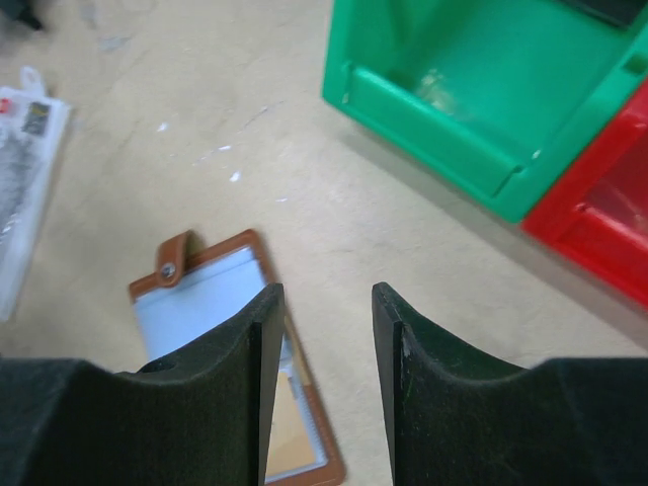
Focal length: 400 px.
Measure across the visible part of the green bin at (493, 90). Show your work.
Real size ≈ 12.1 cm
Edge pixels: (341, 110), (617, 110)
Size in the image = 617 − 341 = 276 px
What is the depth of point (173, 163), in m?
0.275
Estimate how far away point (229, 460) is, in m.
0.072
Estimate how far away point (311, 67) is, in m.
0.250
